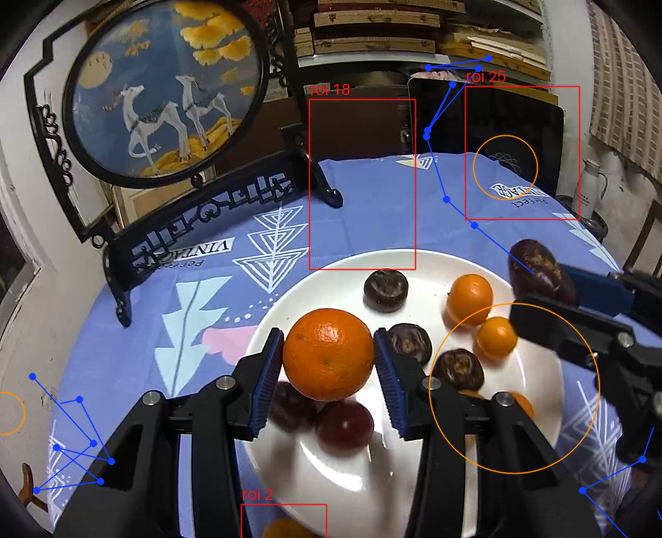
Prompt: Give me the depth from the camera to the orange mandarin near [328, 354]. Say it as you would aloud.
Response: Ten centimetres

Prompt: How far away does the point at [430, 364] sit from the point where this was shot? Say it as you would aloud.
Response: Nineteen centimetres

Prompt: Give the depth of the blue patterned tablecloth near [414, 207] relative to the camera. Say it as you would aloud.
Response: Thirty-seven centimetres

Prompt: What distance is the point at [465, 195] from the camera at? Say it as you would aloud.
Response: Thirty-seven centimetres

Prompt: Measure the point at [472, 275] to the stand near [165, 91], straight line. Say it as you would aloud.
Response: Forty-one centimetres

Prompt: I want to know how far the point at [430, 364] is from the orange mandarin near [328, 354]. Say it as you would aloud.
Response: Thirteen centimetres

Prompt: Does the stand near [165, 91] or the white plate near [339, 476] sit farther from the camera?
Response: The stand

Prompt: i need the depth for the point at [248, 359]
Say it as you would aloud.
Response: Nine centimetres

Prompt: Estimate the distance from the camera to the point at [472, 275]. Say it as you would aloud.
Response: Nineteen centimetres

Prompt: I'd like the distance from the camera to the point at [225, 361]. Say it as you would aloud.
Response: Twenty-two centimetres

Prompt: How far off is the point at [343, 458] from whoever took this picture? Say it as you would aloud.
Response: Fourteen centimetres

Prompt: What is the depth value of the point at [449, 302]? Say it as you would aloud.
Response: Twenty centimetres

